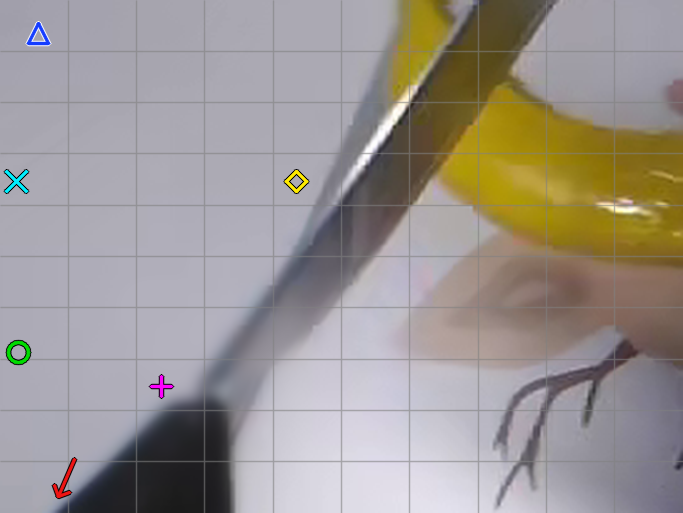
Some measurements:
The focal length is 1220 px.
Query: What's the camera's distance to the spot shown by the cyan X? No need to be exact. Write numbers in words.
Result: Forty centimetres
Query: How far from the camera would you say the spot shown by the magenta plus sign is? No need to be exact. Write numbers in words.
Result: Thirty-seven centimetres
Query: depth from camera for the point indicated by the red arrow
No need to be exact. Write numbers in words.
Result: Thirty-eight centimetres
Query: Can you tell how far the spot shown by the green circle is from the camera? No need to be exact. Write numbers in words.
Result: Thirty-nine centimetres
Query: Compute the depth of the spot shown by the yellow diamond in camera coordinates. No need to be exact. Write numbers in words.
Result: Thirty-seven centimetres
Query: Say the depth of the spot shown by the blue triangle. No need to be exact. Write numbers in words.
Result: Forty centimetres
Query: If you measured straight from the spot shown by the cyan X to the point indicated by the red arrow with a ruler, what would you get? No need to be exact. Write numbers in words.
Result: Ten centimetres
